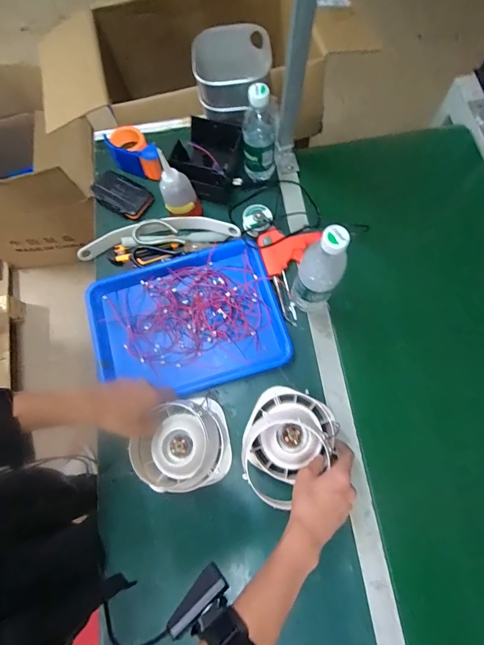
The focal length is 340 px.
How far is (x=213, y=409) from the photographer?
0.582m

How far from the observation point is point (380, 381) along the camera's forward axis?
0.914 metres

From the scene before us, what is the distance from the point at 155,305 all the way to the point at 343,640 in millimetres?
595

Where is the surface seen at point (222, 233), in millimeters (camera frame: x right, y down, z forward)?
(-39, -176, 660)

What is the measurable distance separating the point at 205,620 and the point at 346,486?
0.211 metres

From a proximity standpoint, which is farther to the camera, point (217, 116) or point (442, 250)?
point (442, 250)

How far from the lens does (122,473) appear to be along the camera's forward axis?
564mm

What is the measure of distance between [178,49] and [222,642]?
1.421m

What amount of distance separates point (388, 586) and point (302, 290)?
455 mm

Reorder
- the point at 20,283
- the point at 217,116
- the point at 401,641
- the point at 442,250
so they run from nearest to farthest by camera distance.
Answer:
1. the point at 401,641
2. the point at 217,116
3. the point at 442,250
4. the point at 20,283

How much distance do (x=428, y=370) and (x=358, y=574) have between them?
0.502 meters

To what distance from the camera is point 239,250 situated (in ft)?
2.134

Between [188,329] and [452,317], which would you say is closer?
[188,329]

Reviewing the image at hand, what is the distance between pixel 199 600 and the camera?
0.367 metres

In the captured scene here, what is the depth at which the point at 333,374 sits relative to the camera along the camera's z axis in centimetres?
59.3

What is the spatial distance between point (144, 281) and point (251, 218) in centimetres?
24.0

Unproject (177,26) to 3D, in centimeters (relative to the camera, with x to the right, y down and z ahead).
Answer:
(-19.3, -88.2, 98.4)

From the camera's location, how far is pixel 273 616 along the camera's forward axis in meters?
0.342

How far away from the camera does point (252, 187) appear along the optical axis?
691mm

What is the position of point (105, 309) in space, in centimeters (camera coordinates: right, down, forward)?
(-25.5, -2.5, 63.4)

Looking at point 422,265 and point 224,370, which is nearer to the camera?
point 224,370

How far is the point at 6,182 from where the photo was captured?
3.157 ft

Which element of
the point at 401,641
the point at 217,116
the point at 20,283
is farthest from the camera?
the point at 20,283
